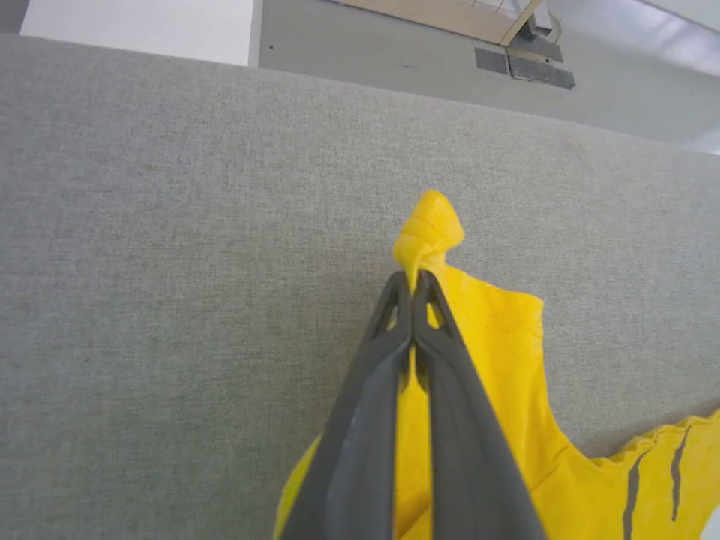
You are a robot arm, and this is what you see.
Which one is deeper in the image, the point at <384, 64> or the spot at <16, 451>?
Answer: the point at <384, 64>
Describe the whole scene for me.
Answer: Two dark gripper fingers come up from the bottom of the frame and pinch a bunched-up bit of yellow cloth. The cloth lies on a grey, fabric-like surface and has some dark stripes at the lower right. Past the far edge of that surface there's a white area at the top left and a smooth grey area with some dark metal-looking parts at the top right.
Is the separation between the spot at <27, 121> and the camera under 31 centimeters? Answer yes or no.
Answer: yes
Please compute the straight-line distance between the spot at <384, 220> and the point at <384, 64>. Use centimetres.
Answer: about 57.0 centimeters
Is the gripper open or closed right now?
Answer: It's closed, with the fingertips together on some fabric.
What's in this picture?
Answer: A dark gripper is pinching a piece of bright yellow fabric above a grey textured surface.
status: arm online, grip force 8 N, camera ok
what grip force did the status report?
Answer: 8 N
